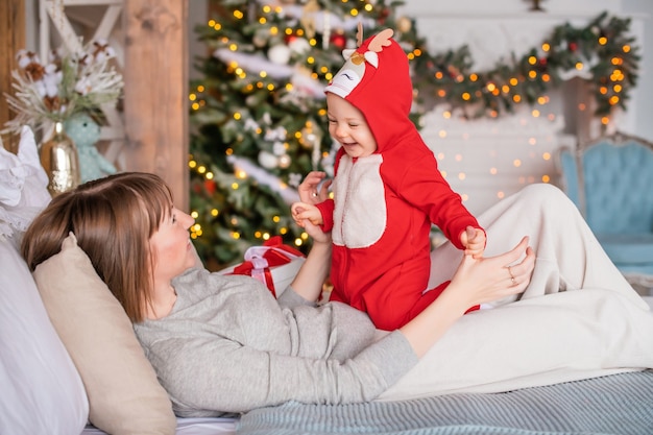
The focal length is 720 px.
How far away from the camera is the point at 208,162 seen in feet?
13.4

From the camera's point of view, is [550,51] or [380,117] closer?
[380,117]

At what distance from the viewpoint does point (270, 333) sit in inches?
58.1

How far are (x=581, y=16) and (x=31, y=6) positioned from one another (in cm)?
361

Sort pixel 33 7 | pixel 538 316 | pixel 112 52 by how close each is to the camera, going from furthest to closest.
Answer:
pixel 33 7 → pixel 112 52 → pixel 538 316

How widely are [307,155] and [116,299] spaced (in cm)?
266

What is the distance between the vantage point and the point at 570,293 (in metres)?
1.63

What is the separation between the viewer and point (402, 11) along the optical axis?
5.31 m

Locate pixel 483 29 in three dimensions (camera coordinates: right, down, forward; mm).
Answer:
(1129, -1350, 5195)

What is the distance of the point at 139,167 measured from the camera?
10.6ft

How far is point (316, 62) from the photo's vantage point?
3.90 metres

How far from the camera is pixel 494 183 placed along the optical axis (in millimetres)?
5387

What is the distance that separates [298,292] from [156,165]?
159 centimetres

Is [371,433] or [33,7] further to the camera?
[33,7]

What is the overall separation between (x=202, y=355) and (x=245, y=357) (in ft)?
0.26

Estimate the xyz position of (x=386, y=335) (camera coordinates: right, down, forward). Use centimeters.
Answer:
(13, 25, 155)

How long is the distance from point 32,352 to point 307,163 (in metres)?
2.83

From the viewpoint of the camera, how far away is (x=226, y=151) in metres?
4.07

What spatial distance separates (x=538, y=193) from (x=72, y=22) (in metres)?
3.36

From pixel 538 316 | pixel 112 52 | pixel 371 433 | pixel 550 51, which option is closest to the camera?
pixel 371 433

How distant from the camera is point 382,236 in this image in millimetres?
1701

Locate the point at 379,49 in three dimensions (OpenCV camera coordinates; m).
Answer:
(0.12, -0.39, 1.67)

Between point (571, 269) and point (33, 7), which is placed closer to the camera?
point (571, 269)
